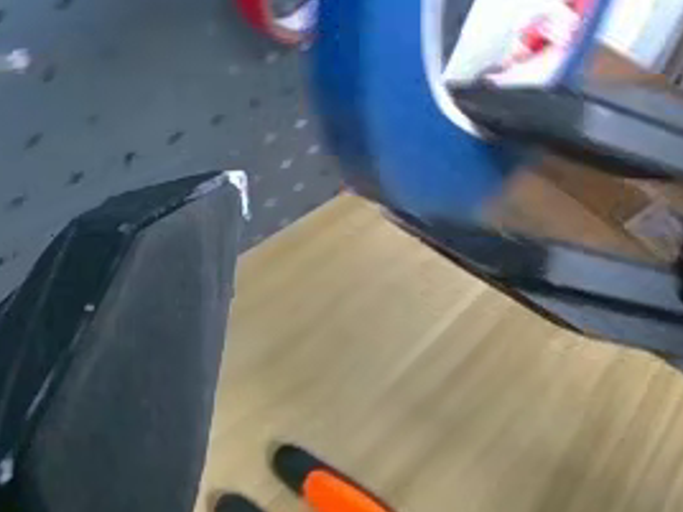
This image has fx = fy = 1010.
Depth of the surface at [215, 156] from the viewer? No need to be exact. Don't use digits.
four hundred eight millimetres
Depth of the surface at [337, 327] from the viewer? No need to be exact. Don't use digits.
four hundred seventy-four millimetres
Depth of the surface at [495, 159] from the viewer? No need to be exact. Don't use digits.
one hundred eighty-three millimetres
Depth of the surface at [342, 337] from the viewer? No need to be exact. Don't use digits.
four hundred seventy millimetres
